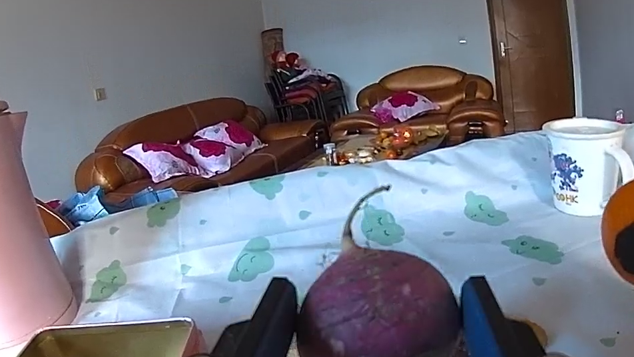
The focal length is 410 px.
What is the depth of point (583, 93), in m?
3.972
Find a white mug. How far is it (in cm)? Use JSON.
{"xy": [591, 161], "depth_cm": 39.1}
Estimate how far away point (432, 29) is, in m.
4.165
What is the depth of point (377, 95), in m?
4.071
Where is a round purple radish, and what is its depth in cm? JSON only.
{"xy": [380, 317], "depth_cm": 10.2}
